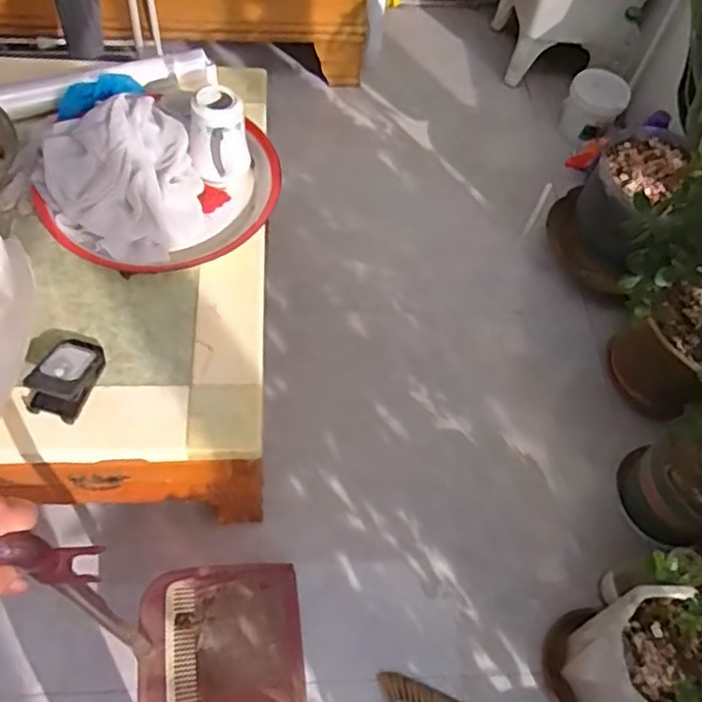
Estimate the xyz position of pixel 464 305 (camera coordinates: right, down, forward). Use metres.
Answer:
(0.271, -0.108, 1.569)

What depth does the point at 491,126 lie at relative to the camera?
2.020 meters

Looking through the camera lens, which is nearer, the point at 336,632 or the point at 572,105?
the point at 336,632

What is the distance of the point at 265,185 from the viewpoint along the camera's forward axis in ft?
3.691

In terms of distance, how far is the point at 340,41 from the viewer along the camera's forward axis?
1.824 m

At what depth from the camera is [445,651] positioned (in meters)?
1.208

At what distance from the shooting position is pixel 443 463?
54.24 inches

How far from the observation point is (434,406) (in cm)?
149.4

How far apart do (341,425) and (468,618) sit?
0.461 metres

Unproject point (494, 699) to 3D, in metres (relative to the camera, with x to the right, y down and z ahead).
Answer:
(0.257, 0.626, 1.182)

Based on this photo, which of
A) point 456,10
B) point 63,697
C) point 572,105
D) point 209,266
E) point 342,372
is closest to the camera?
point 209,266

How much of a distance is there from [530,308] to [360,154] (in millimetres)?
676

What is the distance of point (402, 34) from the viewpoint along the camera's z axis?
6.600 feet

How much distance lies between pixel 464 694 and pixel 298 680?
29.9cm

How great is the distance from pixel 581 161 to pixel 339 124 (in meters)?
0.691

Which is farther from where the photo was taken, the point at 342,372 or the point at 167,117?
the point at 342,372

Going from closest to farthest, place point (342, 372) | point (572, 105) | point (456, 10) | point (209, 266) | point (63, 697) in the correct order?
point (209, 266) → point (63, 697) → point (342, 372) → point (572, 105) → point (456, 10)

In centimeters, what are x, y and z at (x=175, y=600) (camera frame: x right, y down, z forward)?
(-29.4, 41.7, 109.8)

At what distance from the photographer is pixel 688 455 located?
1239 millimetres

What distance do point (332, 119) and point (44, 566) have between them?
1644 mm

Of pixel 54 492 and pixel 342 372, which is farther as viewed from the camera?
pixel 342 372

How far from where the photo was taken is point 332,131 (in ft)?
6.181

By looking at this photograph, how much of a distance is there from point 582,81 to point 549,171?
0.841 feet
